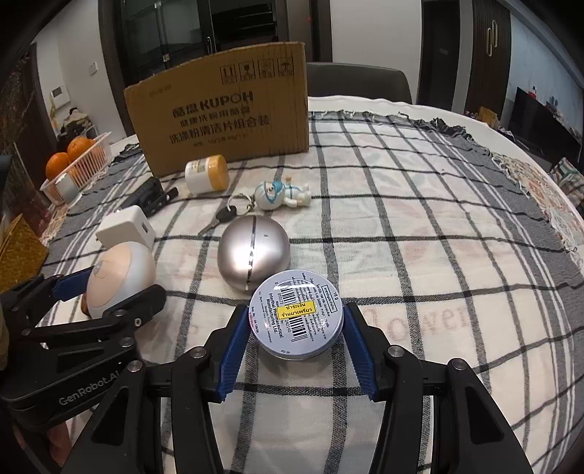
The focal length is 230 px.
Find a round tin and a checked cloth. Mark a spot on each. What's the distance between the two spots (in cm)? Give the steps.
Round tin: pixel (296, 308), depth ≈ 11.1 cm
Checked cloth: pixel (422, 234), depth ≈ 17.8 cm
Difference across the image ≈ 12.1 cm
Depth difference = 17.8 − 11.1 = 6.7 cm
Distance = √(difference across the image² + depth difference²) = √(12.1² + 6.7²) = 13.8 cm
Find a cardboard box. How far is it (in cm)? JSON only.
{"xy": [238, 104], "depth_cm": 21.3}
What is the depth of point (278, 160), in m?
0.27
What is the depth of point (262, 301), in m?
0.12
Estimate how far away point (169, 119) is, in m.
0.21
